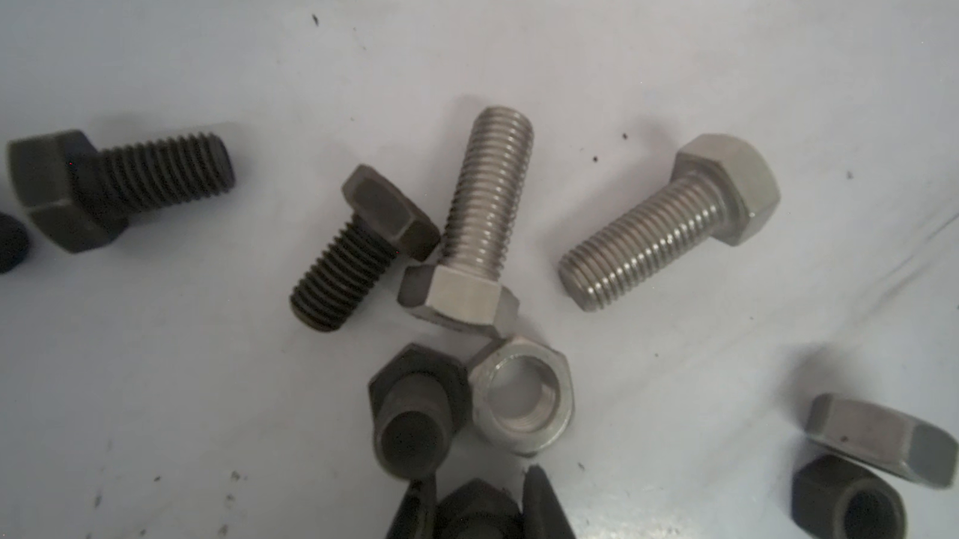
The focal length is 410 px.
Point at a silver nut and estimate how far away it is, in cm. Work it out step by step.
Position in the image: (521, 431)
Edge pixels: (472, 400), (572, 390)
Apparent size = sqrt((572 - 472)^2 + (400 - 390)^2) = 100 px
Actual size: about 2.3 cm
Depth = focal length * actual size / apparent size = 410 * 2.3 / 100 = 9.4 cm
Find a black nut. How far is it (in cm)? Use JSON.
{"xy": [846, 506], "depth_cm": 10.3}
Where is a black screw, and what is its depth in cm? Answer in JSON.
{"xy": [81, 188], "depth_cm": 8.0}
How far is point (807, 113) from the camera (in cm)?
12.0
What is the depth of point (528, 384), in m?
0.103
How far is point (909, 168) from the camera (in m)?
0.123
